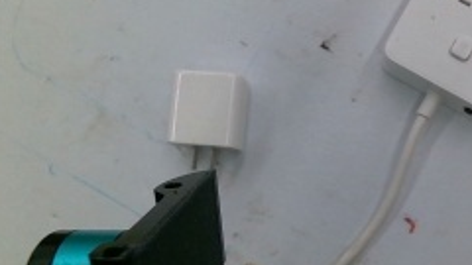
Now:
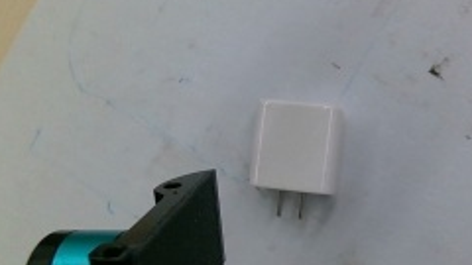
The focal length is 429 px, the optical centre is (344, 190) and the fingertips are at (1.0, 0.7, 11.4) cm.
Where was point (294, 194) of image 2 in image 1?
[207, 150]
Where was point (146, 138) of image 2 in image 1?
[83, 109]
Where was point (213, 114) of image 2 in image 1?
[140, 86]
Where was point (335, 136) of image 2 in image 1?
[240, 100]
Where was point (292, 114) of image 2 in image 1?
[203, 83]
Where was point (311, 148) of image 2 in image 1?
[218, 109]
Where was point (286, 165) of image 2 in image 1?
[197, 124]
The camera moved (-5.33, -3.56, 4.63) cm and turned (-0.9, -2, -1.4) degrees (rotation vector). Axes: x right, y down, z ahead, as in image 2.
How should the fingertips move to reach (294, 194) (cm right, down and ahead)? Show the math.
Match in image 1: (207, 150)
Lens distortion: small
Corrected for the turn = (207, 150) rotated by (0.9, 2, 1.4) degrees = (224, 141)
Parallax in x = 224 - 294 = -70 px
Pixels from centre = 224 - 344 = -120 px
Depth = (focal length * move right - pixels from centre * move ahead) / parallax = (429 * (-5.33) - (-120) * 4.63) / (-70) = (-2286.57 - (-555.6)) / (-70) = -1730.97 / (-70) = 24.7 cm
Right of the camera = (x - centre x) * depth / focal length = (294 - 344) * 24.7 / 429 = -2.9 cm
Down from the camera = (y - centre y) * depth / focal length = (194 - 190) * 24.7 / 429 = 0.2 cm
From the fingertips = (right, down, depth) - fingertips = (-2.9, 0.2, 24.7) - (1.0, 0.7, 11.4) = (-3.9, -0.5, 13.3) cm
Is that point where the fingertips would close? no
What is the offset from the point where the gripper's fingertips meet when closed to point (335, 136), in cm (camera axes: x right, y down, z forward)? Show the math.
Match in image 1: (240, 100)
Lens distortion: small
Corrected for the turn = (240, 100) rotated by (0.9, 2, 1.4) degrees = (258, 91)
Parallax in x = 258 - 335 = -77 px
Pixels from centre = 258 - 344 = -86 px
Depth = (focal length * move right - pixels from centre * move ahead) / parallax = (429 * (-5.33) - (-86) * 4.63) / (-77) = (-2286.57 - (-398.18)) / (-77) = -1888.39 / (-77) = 24.5 cm
Right of the camera = (x - centre x) * depth / focal length = (335 - 344) * 24.5 / 429 = -0.5 cm
Down from the camera = (y - centre y) * depth / focal length = (136 - 190) * 24.5 / 429 = -3.1 cm
From the fingertips = (right, down, depth) - fingertips = (-0.5, -3.1, 24.5) - (1.0, 0.7, 11.4) = (-1.5, -3.8, 13.1) cm
Is that point where the fingertips would close? no
